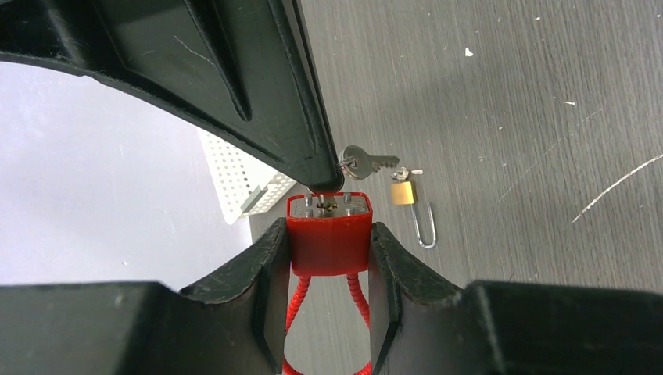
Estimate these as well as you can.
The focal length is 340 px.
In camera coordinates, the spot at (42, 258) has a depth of 513mm.
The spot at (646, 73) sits 238mm from the camera.
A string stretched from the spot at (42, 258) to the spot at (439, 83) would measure 619mm.
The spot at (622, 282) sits 258mm from the camera.
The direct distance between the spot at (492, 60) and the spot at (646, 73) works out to 113mm.
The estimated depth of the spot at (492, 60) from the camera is 315mm.
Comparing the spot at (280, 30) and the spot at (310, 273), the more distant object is the spot at (310, 273).
